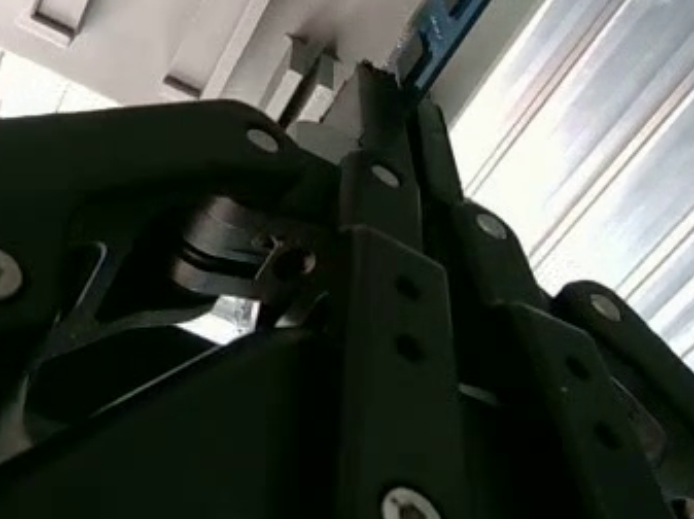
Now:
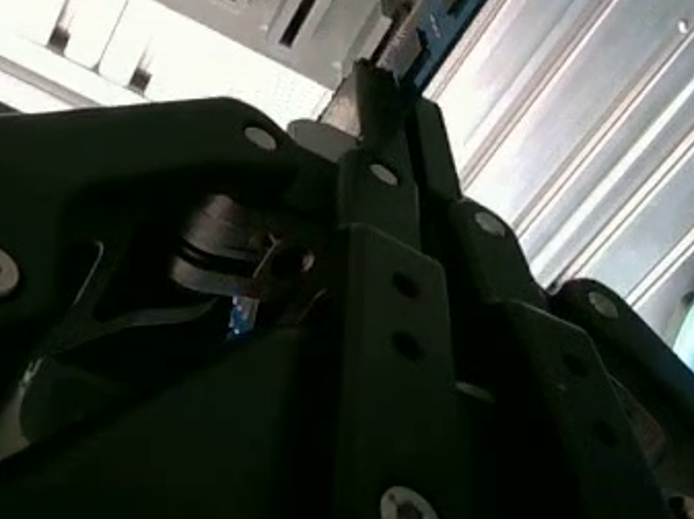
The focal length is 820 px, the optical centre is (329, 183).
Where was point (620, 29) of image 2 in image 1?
out of view
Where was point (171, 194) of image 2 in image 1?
on the gripper
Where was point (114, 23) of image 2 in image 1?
hidden
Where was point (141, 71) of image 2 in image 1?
hidden
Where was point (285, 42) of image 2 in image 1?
hidden
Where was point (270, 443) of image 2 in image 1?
on the gripper
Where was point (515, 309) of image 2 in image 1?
on the gripper
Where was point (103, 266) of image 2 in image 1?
on the gripper
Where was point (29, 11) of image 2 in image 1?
out of view
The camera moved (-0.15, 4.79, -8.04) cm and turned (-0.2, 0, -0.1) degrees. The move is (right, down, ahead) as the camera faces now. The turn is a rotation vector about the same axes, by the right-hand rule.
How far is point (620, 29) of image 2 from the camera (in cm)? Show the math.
In image 1: out of view, so can't triangulate
Estimated depth ≈ 35.8 cm
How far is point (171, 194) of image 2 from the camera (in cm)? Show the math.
In image 1: it moves with the camera, so can't triangulate
Estimated depth ≈ 10.4 cm
